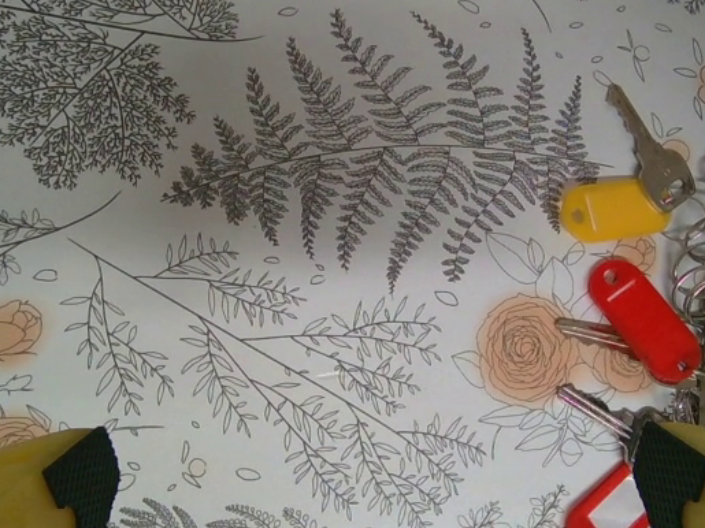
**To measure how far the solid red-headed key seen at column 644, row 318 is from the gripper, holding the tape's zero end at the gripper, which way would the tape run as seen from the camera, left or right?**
right

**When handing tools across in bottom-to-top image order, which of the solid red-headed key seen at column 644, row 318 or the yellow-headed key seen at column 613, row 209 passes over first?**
the solid red-headed key

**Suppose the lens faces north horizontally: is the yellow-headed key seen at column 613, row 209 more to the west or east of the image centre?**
east

